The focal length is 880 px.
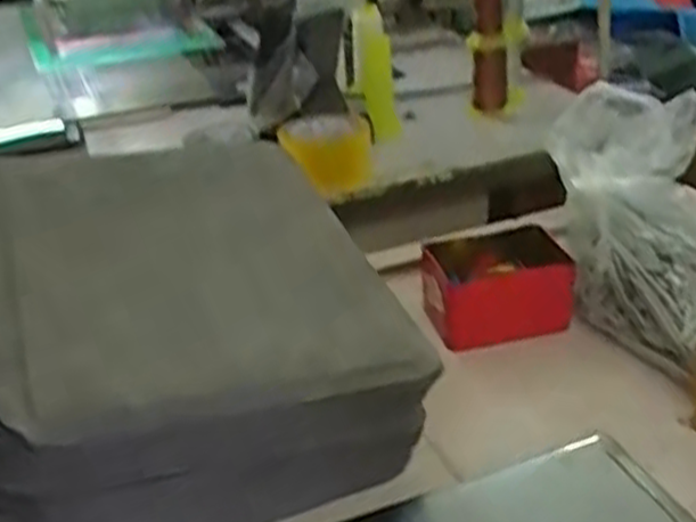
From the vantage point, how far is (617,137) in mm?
755

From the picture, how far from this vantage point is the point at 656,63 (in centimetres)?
214.6

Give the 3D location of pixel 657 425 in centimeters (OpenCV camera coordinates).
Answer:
(21.8, 11.6, 61.2)

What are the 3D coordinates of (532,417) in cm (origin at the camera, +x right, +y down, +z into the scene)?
(13.2, 11.2, 62.7)

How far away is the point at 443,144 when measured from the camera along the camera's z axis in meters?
1.239

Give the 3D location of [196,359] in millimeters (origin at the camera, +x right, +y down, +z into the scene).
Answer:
(-86, 56, 505)

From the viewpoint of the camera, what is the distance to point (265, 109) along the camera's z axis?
46.60 inches

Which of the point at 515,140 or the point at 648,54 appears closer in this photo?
the point at 515,140

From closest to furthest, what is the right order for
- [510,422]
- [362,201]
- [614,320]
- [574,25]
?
[510,422] → [614,320] → [362,201] → [574,25]

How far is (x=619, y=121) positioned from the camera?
0.755m

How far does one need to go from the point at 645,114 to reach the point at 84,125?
0.826m

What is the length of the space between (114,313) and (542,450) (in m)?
0.303

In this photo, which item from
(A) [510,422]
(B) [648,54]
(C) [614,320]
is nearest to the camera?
(A) [510,422]

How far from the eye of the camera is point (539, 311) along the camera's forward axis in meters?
0.723

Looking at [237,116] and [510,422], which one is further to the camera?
[237,116]

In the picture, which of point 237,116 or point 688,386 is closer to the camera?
point 688,386

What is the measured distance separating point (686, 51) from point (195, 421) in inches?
73.13

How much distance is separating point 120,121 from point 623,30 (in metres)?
1.327

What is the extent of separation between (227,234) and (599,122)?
33.5 centimetres

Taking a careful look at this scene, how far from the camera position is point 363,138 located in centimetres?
107.4

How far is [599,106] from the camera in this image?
2.497ft

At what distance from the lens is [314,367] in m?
0.500

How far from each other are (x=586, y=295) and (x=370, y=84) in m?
0.600
